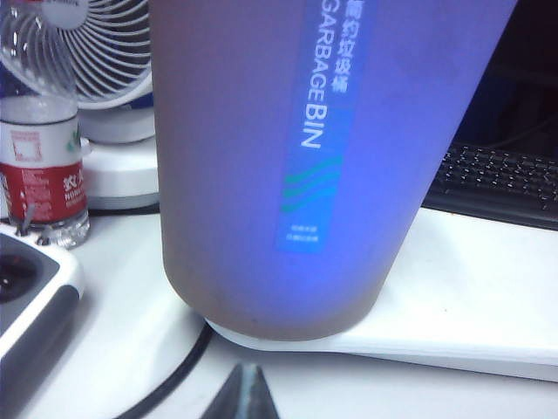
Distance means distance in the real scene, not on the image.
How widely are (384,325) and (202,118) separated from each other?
0.596 ft

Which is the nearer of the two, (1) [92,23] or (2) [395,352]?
(2) [395,352]

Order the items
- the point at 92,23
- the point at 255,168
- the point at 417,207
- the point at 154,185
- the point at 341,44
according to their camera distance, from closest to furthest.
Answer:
the point at 341,44 → the point at 255,168 → the point at 417,207 → the point at 92,23 → the point at 154,185

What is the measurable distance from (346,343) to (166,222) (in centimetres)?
13.8

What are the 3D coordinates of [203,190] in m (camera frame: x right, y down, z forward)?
(-0.042, -0.010, 0.200)

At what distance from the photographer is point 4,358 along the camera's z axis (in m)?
0.214

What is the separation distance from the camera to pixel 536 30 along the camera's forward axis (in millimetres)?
449

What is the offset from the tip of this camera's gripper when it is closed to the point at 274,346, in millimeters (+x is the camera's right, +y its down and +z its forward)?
(1, 49, 158)

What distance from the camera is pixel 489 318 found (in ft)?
0.951

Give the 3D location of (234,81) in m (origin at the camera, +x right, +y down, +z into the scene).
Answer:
(-0.022, -0.053, 0.163)

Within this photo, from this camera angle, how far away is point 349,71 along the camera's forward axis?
0.150 metres

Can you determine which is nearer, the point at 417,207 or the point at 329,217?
the point at 329,217

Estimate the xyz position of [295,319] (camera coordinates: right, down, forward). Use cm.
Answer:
(0.5, 6.4, 23.1)

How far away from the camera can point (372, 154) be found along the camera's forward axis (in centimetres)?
17.7

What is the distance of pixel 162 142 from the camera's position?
0.214 m

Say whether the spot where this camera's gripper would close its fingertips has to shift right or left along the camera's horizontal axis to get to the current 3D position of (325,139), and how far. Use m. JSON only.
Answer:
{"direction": "right", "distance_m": 0.026}

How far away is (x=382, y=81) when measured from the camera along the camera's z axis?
0.506ft

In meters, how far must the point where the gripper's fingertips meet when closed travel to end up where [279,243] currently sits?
0.108

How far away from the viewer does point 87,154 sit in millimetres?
425

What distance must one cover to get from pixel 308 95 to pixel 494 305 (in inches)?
9.46

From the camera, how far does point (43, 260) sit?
0.895 feet

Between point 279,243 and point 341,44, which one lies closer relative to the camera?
point 341,44

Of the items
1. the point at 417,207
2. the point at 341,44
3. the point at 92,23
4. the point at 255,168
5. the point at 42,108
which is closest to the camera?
the point at 341,44

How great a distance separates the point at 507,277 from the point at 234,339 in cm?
23.8

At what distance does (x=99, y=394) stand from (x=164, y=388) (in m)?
0.040

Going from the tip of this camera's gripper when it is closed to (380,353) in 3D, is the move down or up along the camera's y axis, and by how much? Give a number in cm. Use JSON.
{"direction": "down", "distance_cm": 5.7}

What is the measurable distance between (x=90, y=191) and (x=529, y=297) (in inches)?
16.29
